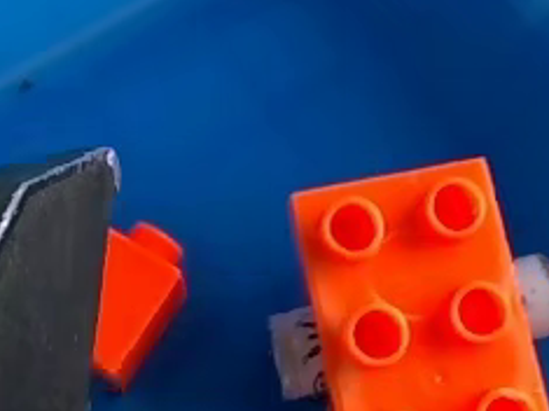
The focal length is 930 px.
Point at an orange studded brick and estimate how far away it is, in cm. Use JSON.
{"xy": [419, 314], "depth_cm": 13.5}
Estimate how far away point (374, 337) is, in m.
0.133
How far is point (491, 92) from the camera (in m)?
0.194
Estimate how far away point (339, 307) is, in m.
0.135
